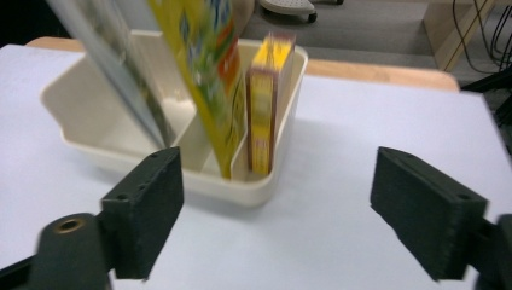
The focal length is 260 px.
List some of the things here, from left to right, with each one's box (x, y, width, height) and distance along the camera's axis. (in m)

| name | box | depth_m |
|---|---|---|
| white plastic bin | [41, 33, 267, 174] | 0.294 |
| yellow snack bag | [147, 0, 99, 179] | 0.156 |
| black cable | [491, 6, 21, 48] | 1.277 |

